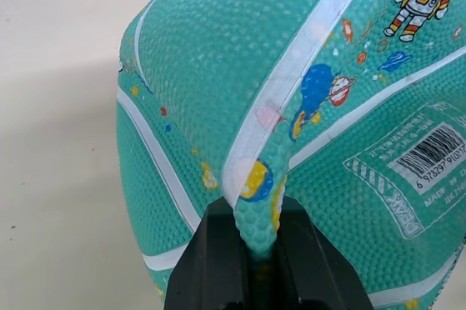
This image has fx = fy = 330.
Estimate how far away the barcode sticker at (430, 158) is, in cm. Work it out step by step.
Physical size ≈ 1.7 cm
Opposite edges: (417, 142), (445, 176)
Apparent size = √((445 - 417)² + (176 - 142)²) = 44 px
Distance from the camera = focal length · physical size / apparent size = 330 · 1.7 / 44 = 12.8 cm
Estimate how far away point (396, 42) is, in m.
0.154
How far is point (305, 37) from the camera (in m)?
0.076
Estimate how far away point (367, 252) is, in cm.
10.6
